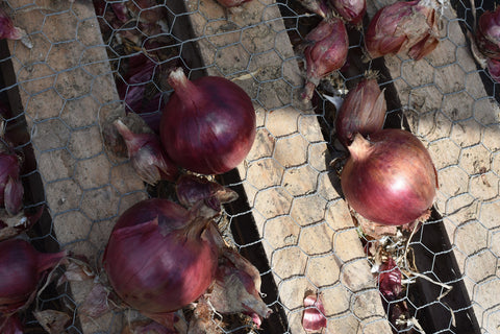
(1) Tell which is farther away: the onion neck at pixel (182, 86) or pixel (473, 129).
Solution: Pixel (473, 129).
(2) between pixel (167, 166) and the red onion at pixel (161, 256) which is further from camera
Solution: Pixel (167, 166).
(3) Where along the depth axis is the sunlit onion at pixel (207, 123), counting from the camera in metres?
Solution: 0.462m.
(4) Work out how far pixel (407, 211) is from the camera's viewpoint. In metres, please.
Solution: 0.498m.
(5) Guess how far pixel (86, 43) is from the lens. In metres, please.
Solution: 0.526m.
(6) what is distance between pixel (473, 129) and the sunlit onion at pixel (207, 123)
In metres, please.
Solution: 0.247m.
